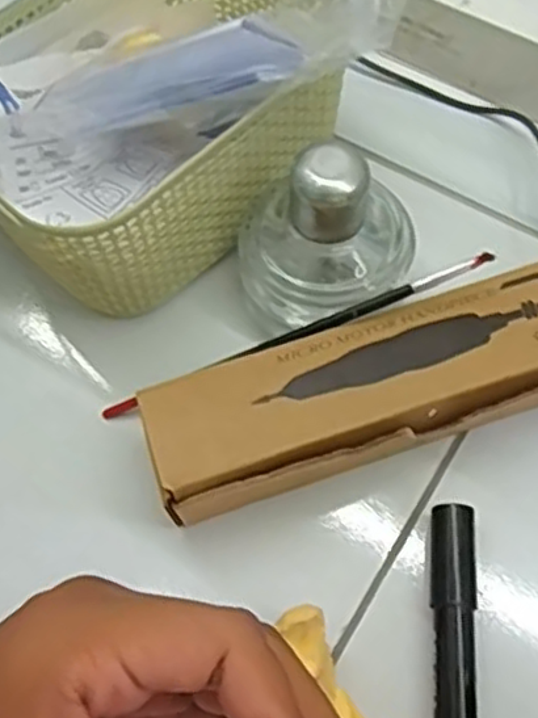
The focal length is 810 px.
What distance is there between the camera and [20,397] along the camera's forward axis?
0.366m

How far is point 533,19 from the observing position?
0.383 metres

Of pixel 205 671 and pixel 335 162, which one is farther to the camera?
pixel 335 162

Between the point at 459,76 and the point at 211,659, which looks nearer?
the point at 211,659

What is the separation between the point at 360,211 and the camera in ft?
1.053

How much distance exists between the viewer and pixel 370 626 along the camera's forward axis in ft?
1.022

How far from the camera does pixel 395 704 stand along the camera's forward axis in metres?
0.294

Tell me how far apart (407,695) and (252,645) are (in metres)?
0.133

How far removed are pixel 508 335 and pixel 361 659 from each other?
139 millimetres

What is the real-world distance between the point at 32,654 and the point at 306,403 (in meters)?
0.154

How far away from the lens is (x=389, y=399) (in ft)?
1.016

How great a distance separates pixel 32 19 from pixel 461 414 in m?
0.244

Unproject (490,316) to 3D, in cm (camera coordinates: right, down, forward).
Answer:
(8.9, -1.7, 32.3)

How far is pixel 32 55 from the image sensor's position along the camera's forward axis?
0.367 meters

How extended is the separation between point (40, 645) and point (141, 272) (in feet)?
0.599

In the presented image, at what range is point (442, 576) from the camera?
12.02 inches

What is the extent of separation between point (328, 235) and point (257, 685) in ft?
0.626

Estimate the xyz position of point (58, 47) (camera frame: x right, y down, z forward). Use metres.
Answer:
(-0.095, -0.140, 0.375)

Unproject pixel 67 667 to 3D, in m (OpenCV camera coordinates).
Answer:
(-0.045, 0.068, 0.178)

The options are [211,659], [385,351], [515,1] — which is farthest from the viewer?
[515,1]

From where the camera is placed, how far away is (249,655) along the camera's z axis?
185 mm

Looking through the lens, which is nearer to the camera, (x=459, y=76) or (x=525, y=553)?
(x=525, y=553)

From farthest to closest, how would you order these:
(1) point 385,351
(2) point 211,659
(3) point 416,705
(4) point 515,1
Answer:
(4) point 515,1
(1) point 385,351
(3) point 416,705
(2) point 211,659
